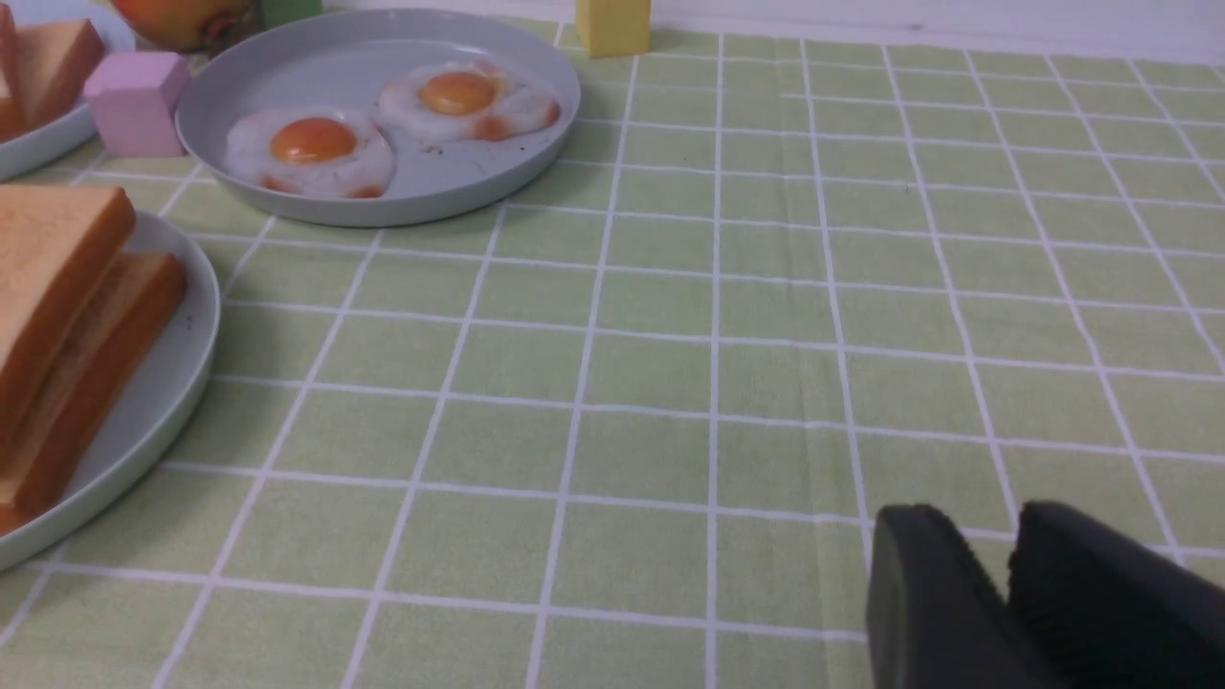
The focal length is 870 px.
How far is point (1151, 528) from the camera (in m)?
0.28
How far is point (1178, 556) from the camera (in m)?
0.27
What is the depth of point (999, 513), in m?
0.28
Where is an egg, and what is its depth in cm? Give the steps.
Location: (308, 151)
Edges: (226, 142), (394, 159)
Size in pixels = √((394 − 226)² + (159 − 142)²) = 169 px
Actual size ≈ 7.9 cm
Distance from the camera = focal length × actual size ÷ size in pixels = 870 × 7.9 ÷ 169 = 40.7 cm
